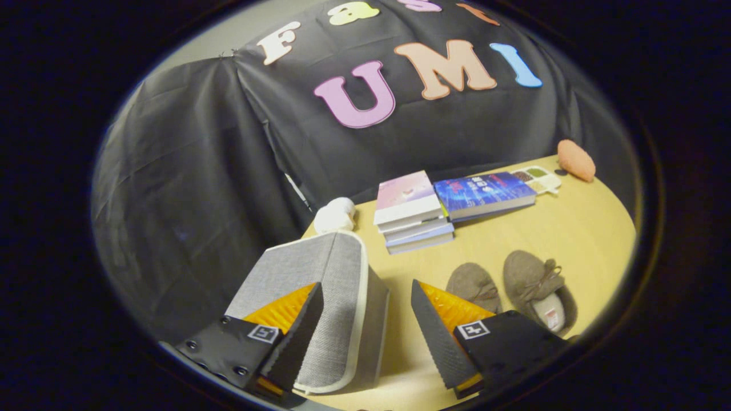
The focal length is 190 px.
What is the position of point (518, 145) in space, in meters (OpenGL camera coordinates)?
(0.659, 0.346, -0.585)

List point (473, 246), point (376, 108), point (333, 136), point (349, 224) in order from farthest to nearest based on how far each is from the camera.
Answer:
1. point (333, 136)
2. point (376, 108)
3. point (349, 224)
4. point (473, 246)

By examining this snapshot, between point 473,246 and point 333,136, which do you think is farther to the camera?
point 333,136

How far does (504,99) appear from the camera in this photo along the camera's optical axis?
0.474m

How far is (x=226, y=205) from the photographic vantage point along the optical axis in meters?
0.545

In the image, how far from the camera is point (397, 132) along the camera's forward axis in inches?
27.68

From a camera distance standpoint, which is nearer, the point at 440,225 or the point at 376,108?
the point at 440,225

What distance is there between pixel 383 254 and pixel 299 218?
1.924 feet

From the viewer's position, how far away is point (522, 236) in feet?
1.063

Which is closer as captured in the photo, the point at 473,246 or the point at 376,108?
the point at 473,246

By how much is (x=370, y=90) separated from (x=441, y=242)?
0.685 metres

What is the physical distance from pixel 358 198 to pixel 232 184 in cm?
58.8

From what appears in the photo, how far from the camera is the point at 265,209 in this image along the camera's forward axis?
73.5 cm

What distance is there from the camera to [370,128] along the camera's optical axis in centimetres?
71.0

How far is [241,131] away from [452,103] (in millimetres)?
913

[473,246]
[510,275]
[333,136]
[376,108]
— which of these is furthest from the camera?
[333,136]

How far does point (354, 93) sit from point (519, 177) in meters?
0.716

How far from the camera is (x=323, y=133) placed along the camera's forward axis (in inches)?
29.33

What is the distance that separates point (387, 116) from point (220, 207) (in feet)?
2.493

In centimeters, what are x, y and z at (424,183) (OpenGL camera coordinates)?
(15.4, 9.7, -51.7)

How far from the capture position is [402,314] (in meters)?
0.306

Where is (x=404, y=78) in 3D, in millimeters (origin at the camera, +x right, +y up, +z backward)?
(128, 594, -533)

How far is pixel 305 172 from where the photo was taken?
0.860 metres
